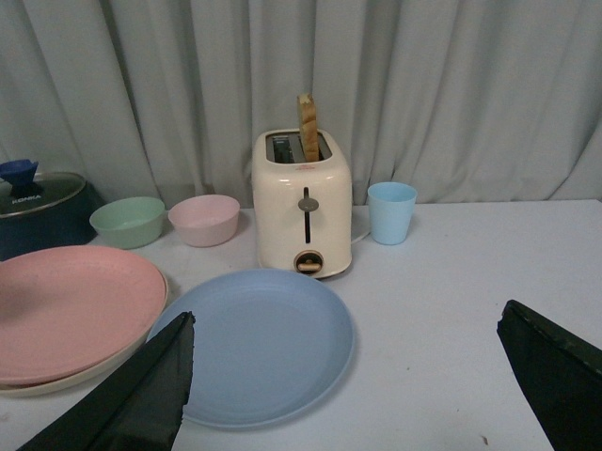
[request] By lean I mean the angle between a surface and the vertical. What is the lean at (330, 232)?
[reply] 2°
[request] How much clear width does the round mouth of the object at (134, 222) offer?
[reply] 10.5 cm
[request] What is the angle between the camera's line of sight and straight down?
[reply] 59°
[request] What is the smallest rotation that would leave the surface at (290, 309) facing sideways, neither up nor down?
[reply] 87°
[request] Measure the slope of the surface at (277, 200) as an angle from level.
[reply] 83°
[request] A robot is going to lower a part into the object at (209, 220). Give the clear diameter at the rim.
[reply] 10.7 cm
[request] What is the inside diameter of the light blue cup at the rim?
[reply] 7.4 cm
